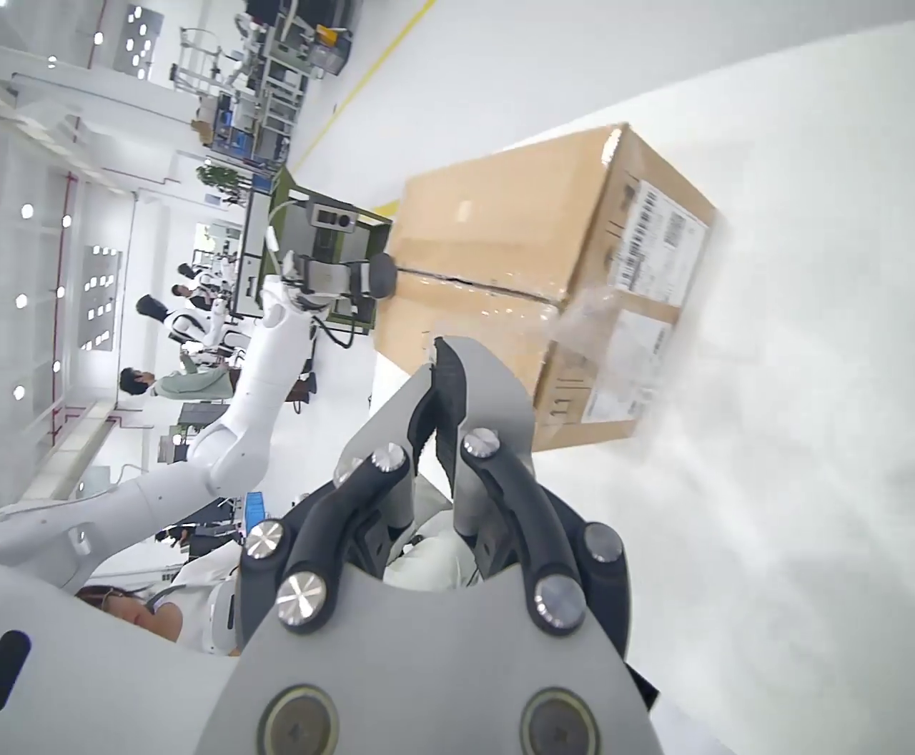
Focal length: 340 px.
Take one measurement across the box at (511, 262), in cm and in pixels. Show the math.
True size ~ 34.8 cm
Edge pixels: (394, 222), (676, 320)
Size in pixels = sqrt((676 - 394)**2 + (320 - 222)**2) = 299 px
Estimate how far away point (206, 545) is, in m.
3.364
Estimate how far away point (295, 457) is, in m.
3.502
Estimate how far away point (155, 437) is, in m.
5.358
